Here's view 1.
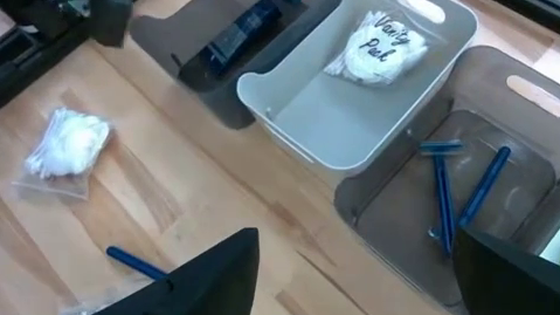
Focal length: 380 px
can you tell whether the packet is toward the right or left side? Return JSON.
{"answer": "right"}

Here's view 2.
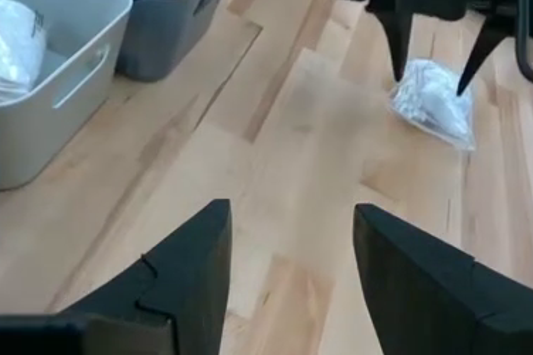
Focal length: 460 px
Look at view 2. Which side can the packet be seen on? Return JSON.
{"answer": "right"}

